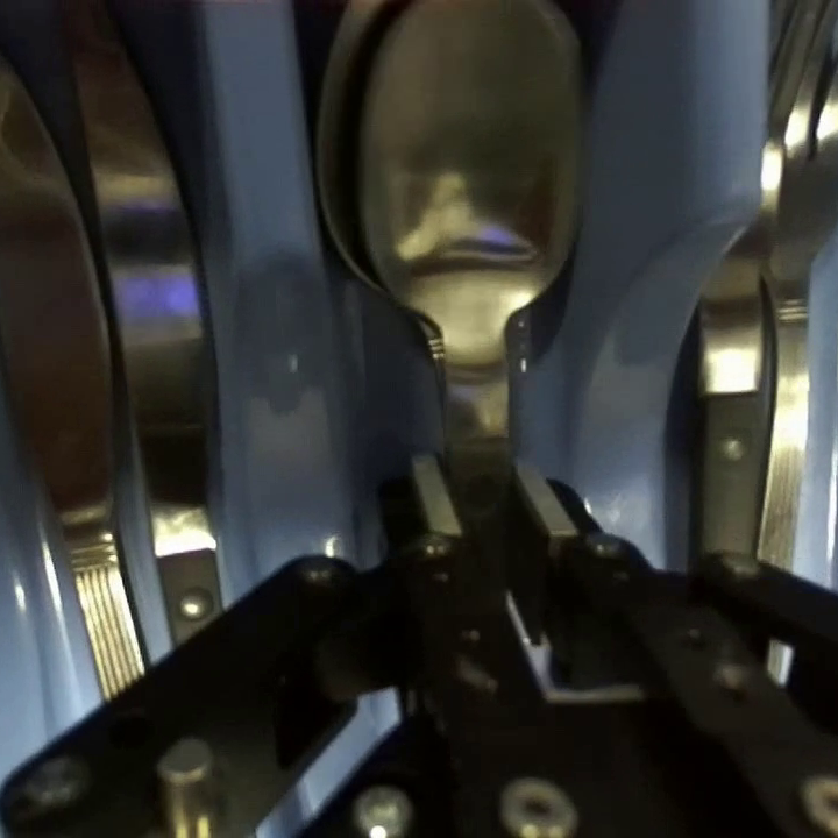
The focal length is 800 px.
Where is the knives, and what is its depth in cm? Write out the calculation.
Position in the image: (41, 304)
Opposite edges: (2, 357), (109, 329)
Apparent span = √((109 − 2)² + (357 − 329)²) = 111 px
Physical span ≈ 2.0 cm
Depth = focal length × physical span ÷ apparent span = 800 × 2.0 ÷ 111 = 14.4 cm
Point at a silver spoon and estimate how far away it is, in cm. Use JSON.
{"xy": [474, 163], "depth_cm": 13.4}
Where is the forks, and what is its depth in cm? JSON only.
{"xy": [803, 233], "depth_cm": 16.0}
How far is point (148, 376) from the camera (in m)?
0.150
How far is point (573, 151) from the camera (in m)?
0.136
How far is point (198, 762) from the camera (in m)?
0.085
